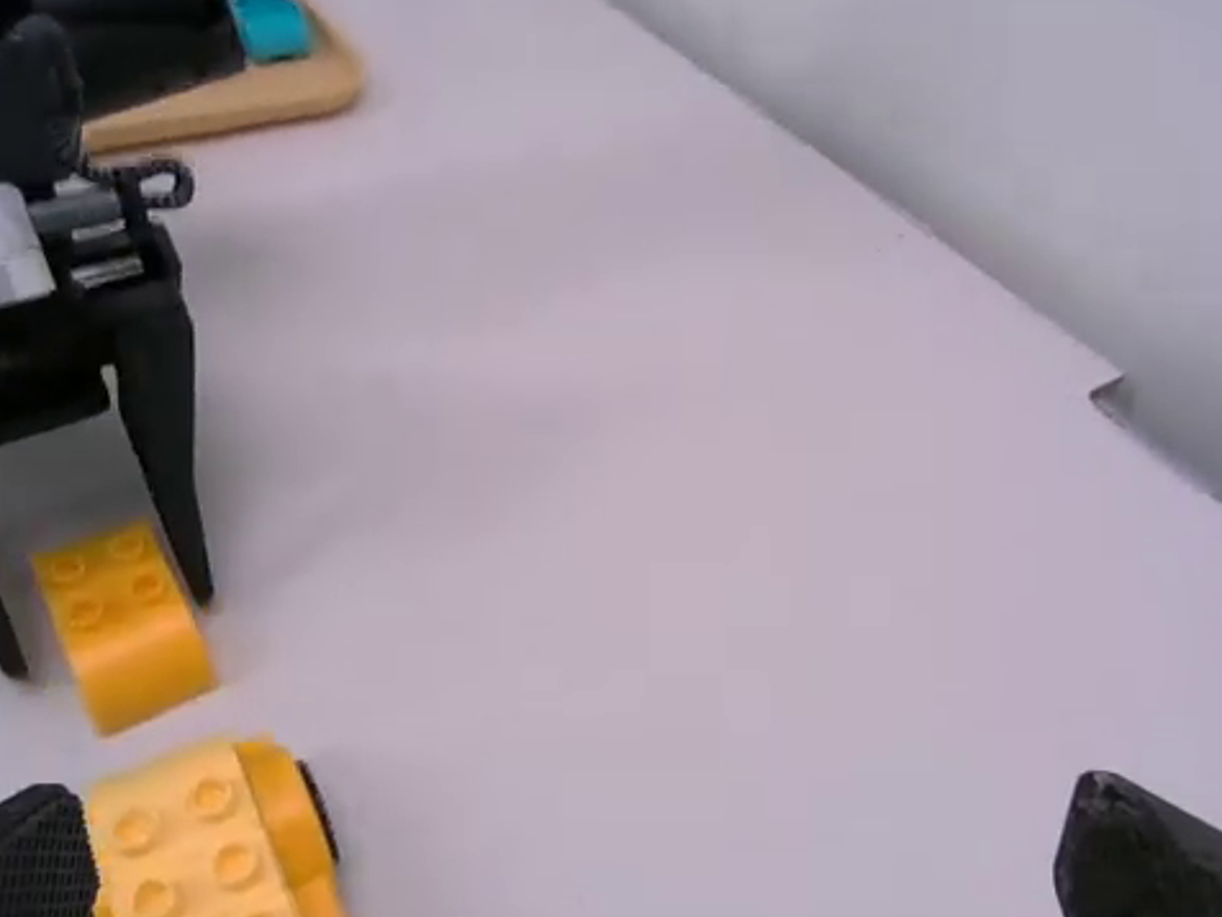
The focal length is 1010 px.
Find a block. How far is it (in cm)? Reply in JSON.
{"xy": [132, 640], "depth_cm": 26.0}
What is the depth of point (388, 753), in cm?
26.7
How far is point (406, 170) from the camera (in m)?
0.47
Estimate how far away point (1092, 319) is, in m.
0.45
